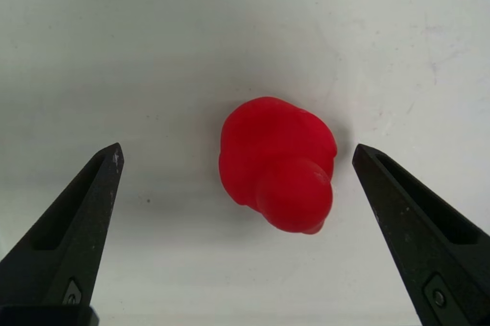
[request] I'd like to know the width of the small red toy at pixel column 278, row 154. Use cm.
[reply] 4.3 centimetres
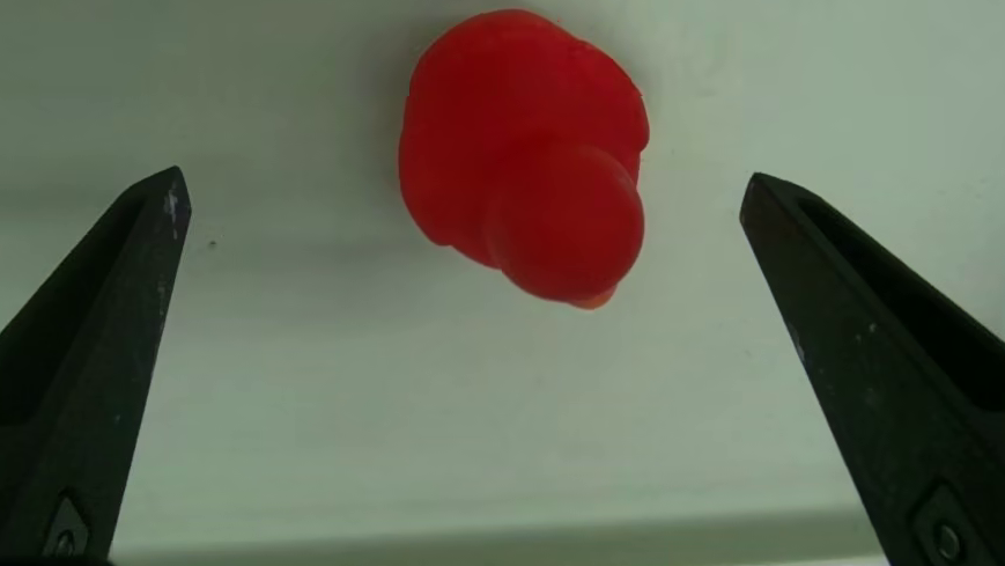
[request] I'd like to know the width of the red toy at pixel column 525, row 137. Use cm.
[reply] 4.5 centimetres
